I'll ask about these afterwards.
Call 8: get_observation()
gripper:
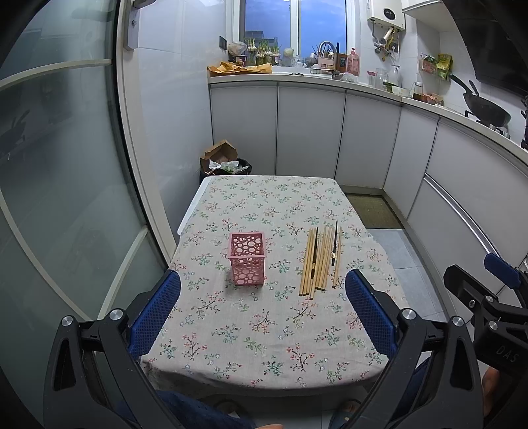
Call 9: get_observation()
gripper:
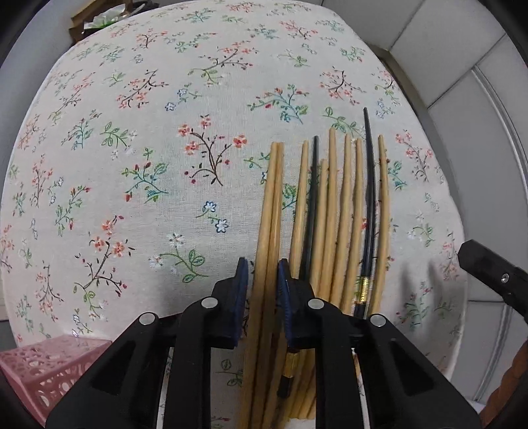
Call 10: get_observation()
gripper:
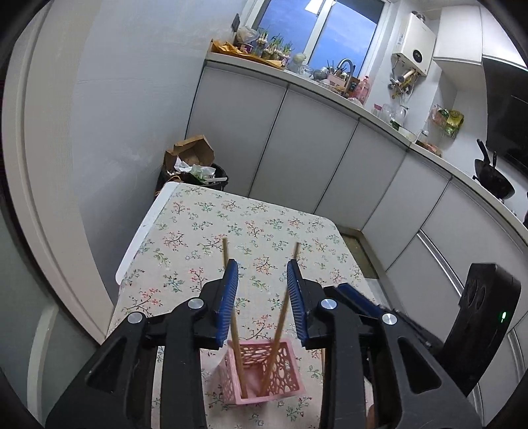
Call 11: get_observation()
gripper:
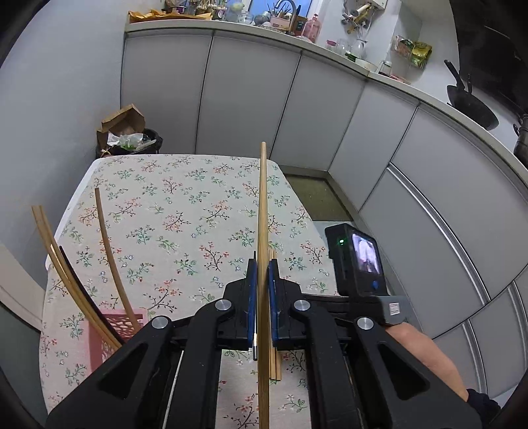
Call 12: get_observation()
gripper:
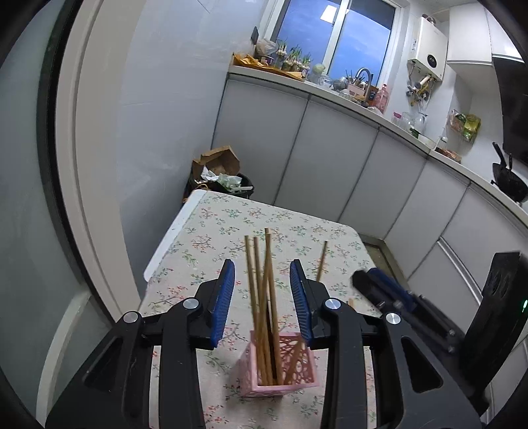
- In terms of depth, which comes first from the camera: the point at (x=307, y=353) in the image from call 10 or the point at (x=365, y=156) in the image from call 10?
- The point at (x=307, y=353) in the image from call 10.
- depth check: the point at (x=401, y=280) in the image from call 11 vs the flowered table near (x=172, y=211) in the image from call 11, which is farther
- The point at (x=401, y=280) in the image from call 11.
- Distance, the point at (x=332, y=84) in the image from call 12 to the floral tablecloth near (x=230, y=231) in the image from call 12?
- 1.429 metres.
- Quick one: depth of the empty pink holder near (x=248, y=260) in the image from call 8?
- 0.405 metres.
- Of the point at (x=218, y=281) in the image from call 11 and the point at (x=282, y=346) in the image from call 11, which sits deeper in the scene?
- The point at (x=218, y=281) in the image from call 11.
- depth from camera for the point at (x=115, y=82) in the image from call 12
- 0.110 metres.
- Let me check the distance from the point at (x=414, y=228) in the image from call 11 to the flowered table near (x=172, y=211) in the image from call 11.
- 0.836 metres.
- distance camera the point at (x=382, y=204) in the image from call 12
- 1.093 metres.
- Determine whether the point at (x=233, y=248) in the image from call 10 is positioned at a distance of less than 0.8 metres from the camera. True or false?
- True.
